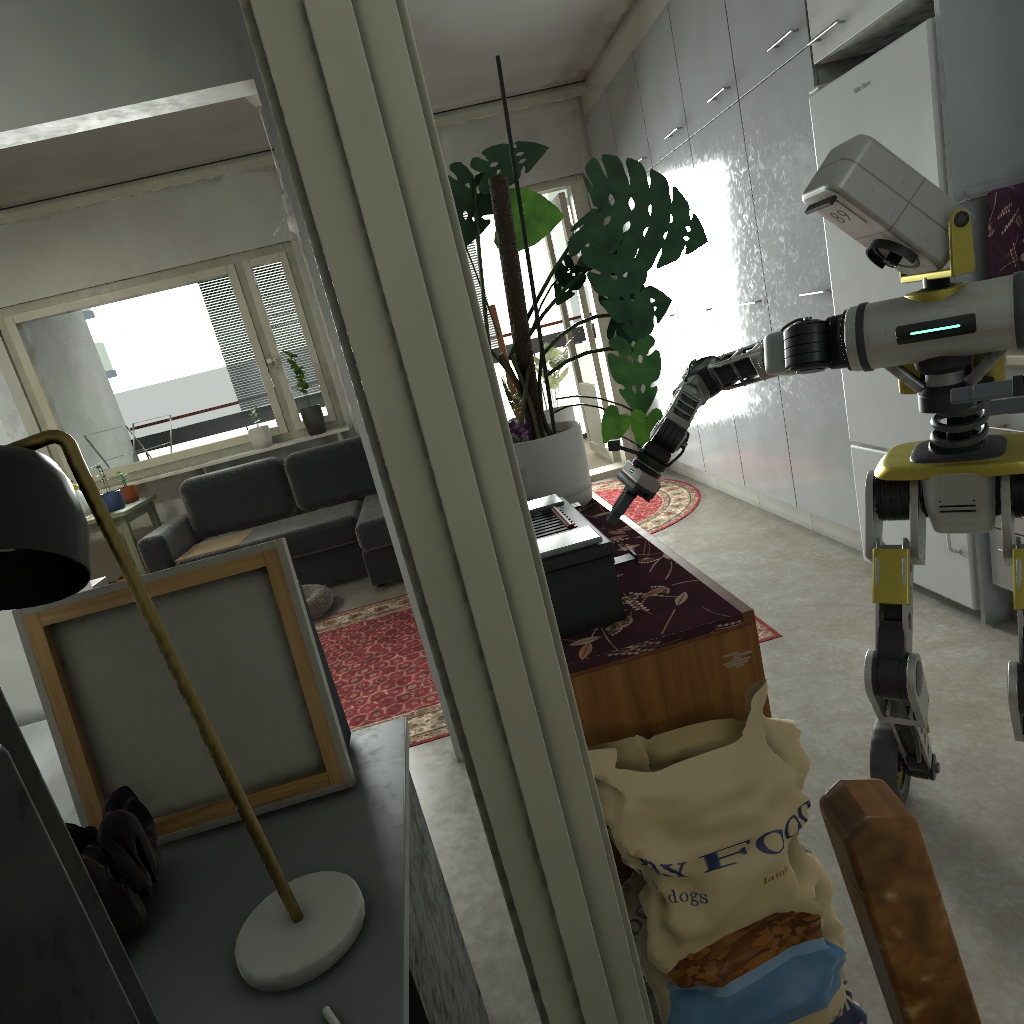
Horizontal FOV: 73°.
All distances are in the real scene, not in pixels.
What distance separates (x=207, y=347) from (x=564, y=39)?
1570.6cm

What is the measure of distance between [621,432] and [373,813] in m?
1.210

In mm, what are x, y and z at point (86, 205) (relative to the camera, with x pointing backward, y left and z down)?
(-4441, 2728, -1965)

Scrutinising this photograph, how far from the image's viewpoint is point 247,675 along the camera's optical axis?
106.7 cm

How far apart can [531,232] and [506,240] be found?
12.1 cm

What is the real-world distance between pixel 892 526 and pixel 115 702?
2604mm

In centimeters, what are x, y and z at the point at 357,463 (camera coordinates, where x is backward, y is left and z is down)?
(-479.7, 107.0, -33.6)

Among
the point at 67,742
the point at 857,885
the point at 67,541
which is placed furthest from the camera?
the point at 67,742

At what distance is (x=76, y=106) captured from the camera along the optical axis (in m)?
1.725

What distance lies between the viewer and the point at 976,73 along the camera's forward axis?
6.250ft

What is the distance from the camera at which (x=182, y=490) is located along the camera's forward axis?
4683 millimetres

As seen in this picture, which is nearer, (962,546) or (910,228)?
(910,228)

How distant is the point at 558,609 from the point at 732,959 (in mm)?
601

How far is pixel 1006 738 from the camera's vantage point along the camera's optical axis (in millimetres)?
1789

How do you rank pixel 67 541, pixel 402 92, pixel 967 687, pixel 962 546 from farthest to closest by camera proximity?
pixel 962 546, pixel 967 687, pixel 67 541, pixel 402 92

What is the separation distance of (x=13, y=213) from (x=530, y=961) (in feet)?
17.632

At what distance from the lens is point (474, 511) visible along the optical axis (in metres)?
0.626

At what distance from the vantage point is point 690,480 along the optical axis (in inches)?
192.95

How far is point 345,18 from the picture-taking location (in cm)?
52.8

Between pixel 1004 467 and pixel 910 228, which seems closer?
pixel 910 228

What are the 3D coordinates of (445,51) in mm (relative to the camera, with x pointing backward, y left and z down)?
(-3703, 355, -2462)

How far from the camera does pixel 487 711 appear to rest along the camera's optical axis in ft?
2.241
